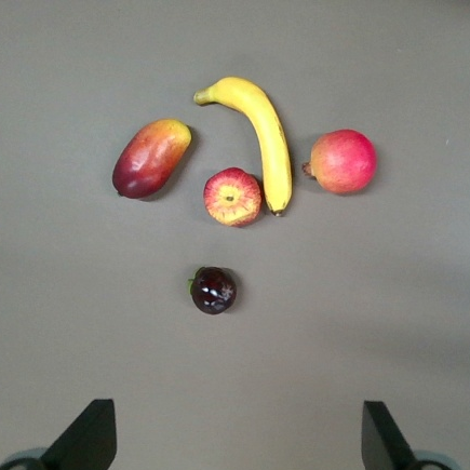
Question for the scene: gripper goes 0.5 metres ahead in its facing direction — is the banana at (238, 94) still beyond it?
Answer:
No
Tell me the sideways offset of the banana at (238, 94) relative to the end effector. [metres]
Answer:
left 0.023
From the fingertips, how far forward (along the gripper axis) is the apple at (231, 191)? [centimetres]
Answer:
35.0
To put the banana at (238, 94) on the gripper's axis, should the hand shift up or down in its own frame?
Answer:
up
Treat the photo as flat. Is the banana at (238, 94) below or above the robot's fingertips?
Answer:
Above
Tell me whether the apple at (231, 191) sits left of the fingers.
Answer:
Yes
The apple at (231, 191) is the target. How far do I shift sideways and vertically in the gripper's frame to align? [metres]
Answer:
left 0.030, up 0.118
